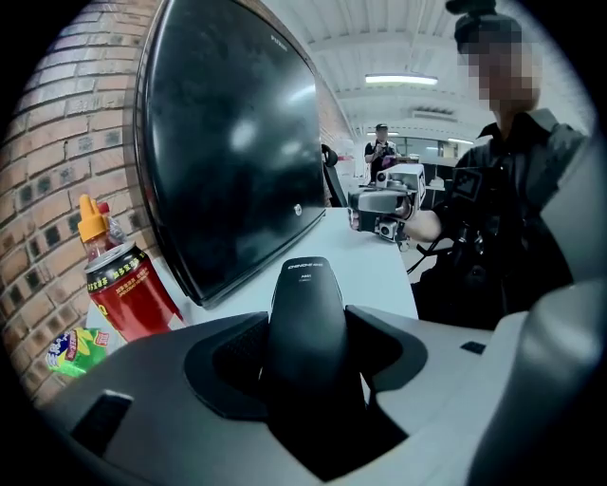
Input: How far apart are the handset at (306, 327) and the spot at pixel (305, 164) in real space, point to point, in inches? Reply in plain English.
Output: Looks like 12 inches.
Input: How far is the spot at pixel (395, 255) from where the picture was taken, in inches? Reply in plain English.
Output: I'd estimate 9 inches.
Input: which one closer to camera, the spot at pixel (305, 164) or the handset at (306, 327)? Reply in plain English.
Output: That's the handset at (306, 327).
